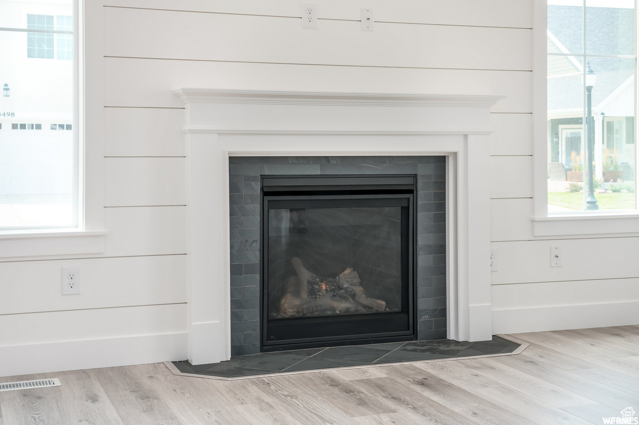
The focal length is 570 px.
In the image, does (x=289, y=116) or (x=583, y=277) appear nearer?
(x=289, y=116)

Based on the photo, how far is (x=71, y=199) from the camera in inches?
105

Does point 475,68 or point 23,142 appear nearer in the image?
point 23,142

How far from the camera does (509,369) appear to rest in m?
2.58

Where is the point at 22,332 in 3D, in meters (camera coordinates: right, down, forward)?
(-1.33, 0.54, 2.55)

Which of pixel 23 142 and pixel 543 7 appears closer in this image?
pixel 23 142

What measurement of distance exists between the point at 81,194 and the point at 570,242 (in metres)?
2.63

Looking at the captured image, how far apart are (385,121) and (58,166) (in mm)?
1587

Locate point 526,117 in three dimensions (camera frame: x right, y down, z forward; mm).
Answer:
(1150, -529, 3172)

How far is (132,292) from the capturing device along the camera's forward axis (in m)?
2.70

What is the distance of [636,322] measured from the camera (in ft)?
11.1

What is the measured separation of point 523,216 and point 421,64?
102cm

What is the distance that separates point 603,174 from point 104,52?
2.82 meters

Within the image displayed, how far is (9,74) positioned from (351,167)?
1.65m

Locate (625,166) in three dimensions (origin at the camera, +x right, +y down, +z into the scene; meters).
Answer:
(1.83, -0.28, 3.42)

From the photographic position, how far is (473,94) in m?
3.01

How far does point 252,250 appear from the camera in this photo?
9.25ft

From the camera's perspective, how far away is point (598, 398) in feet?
7.19

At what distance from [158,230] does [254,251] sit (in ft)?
1.54

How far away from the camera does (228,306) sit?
276 cm

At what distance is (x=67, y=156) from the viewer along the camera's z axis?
2.67 meters
